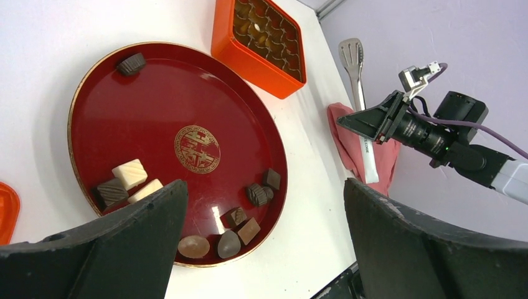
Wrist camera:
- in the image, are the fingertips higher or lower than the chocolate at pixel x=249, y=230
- Higher.
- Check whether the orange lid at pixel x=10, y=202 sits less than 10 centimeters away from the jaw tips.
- No.
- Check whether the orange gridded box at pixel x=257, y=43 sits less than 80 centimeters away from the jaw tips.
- Yes.
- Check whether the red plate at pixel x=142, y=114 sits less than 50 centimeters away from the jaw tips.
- Yes.
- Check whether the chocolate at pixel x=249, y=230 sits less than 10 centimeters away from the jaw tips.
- No.
